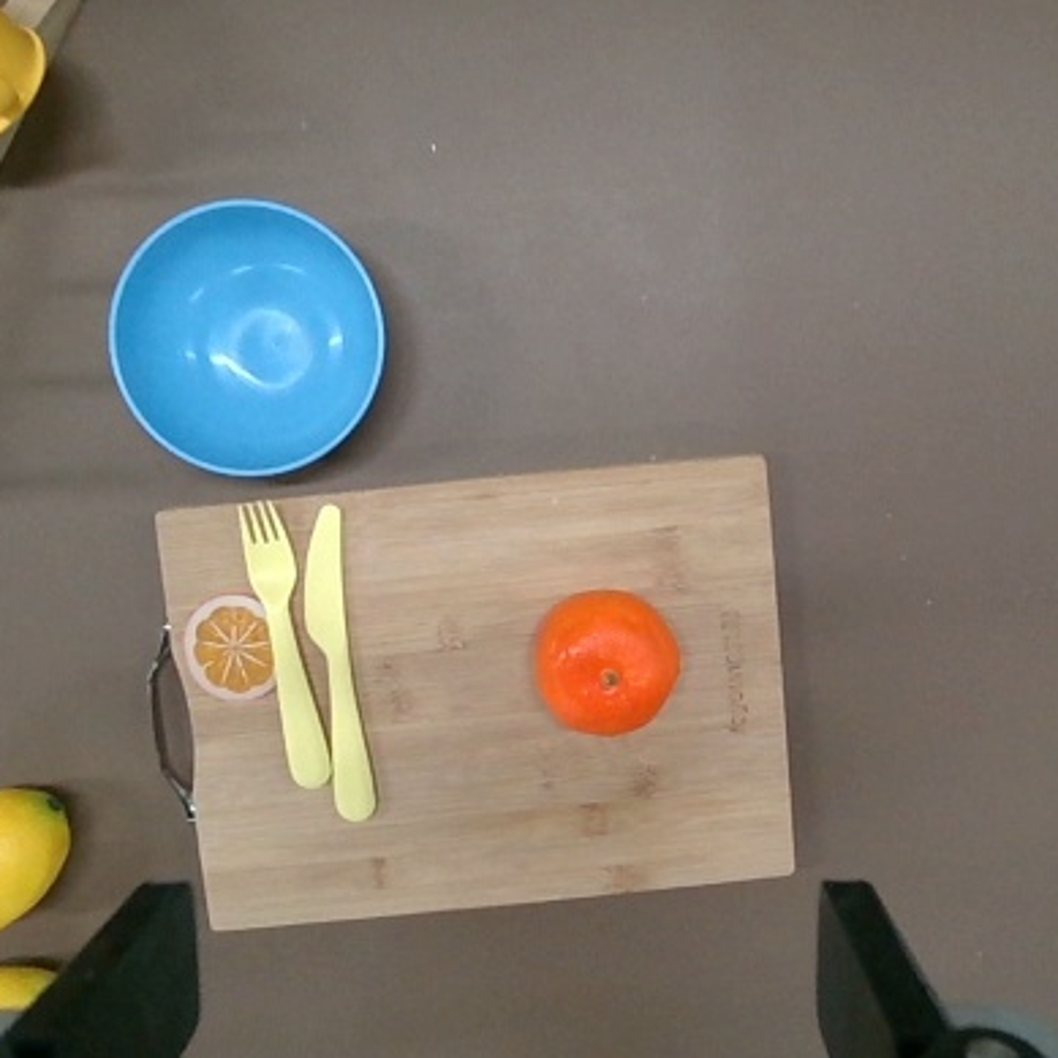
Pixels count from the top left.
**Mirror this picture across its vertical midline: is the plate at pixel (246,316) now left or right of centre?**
Right

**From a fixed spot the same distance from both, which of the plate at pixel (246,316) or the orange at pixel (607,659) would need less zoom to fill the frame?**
The plate

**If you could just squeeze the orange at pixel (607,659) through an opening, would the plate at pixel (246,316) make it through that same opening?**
No

